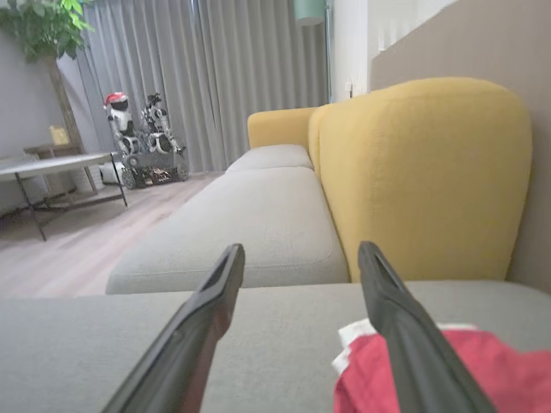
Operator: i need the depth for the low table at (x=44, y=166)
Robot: Depth: 6.3 ft.
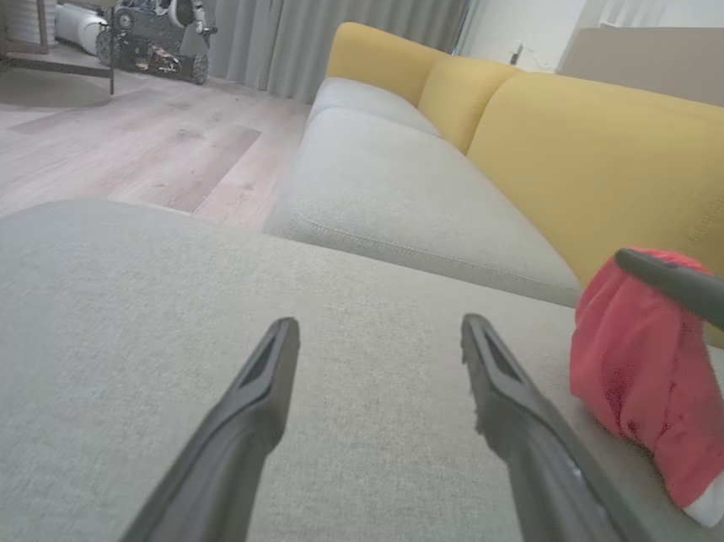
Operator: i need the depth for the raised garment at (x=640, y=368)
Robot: Depth: 0.9 ft.
